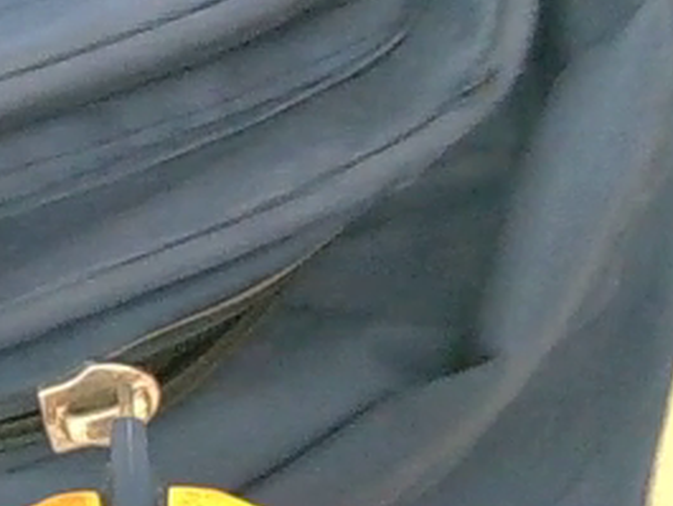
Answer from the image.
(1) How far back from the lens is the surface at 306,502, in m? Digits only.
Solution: 0.179
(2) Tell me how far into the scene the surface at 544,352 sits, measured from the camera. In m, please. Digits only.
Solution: 0.195
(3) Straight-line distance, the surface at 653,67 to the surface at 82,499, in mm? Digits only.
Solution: 163
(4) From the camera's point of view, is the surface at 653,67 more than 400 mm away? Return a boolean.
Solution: false
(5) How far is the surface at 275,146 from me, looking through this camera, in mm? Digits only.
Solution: 156
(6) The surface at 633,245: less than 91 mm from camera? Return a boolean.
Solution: false
